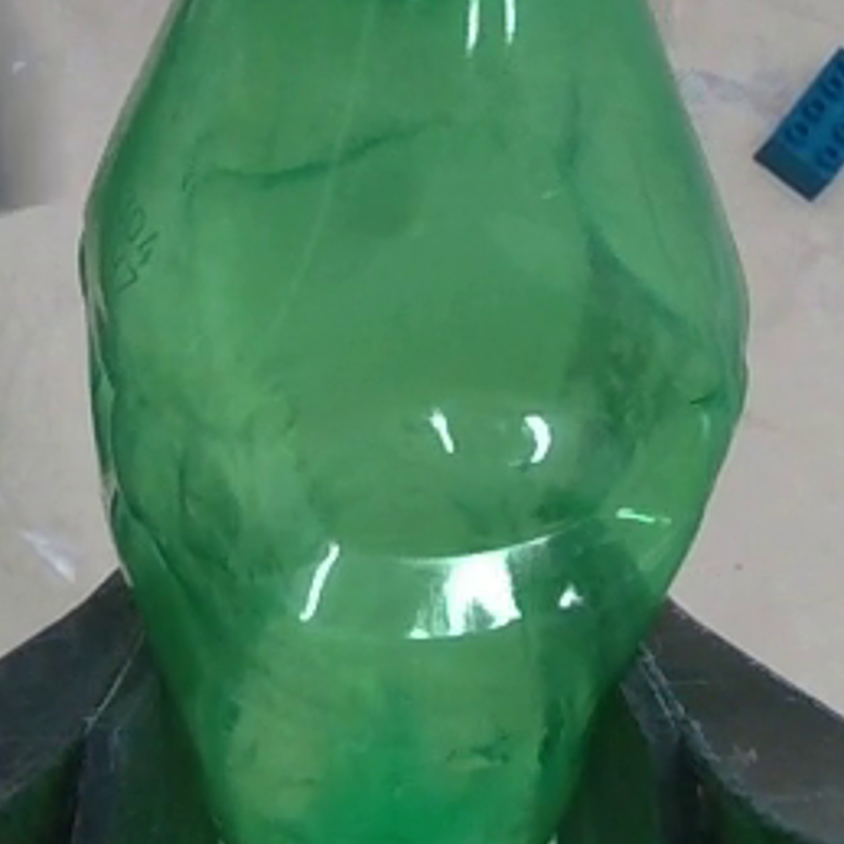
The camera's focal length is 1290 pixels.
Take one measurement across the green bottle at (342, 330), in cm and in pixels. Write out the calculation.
True size ≈ 4.9 cm
Edge pixels: (92, 330), (744, 330)
Apparent size = 744 - 92 = 652 px
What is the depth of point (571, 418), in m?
0.09
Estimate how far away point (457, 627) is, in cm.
9.1
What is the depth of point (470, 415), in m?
0.09
